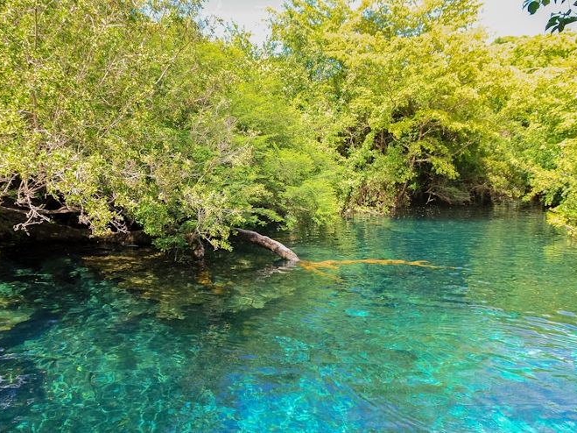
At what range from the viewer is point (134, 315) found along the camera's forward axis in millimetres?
8002

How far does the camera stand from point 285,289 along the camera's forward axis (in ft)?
33.1

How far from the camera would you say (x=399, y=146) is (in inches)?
1156

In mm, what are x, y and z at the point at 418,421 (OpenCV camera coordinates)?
(1776, 2784, 4831)

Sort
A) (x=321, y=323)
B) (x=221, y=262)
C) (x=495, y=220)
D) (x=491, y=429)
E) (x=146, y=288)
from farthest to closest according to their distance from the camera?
(x=495, y=220) > (x=221, y=262) > (x=146, y=288) > (x=321, y=323) > (x=491, y=429)

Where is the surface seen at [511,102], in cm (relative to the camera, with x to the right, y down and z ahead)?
(1396, -715, 2221)

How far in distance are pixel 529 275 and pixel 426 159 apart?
1892cm

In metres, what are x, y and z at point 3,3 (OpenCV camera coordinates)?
(-6.46, -4.84, 8.01)

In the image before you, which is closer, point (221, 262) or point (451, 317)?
point (451, 317)

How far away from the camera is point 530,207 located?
34.4 m

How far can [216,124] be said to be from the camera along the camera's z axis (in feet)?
41.6

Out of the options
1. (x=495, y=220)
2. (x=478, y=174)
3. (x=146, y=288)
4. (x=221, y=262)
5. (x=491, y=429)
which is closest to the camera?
(x=491, y=429)

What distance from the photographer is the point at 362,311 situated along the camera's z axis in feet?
28.2

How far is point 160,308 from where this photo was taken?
8.47 metres

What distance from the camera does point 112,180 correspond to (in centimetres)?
850

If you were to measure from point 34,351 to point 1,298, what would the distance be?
3.36m

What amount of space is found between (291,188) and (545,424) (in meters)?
11.5

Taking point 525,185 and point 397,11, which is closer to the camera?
point 397,11

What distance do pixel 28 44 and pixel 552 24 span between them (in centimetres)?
918

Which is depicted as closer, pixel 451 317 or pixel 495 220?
pixel 451 317

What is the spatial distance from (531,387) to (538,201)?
40.7m

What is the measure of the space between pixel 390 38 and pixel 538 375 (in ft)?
94.8

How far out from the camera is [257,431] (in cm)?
467
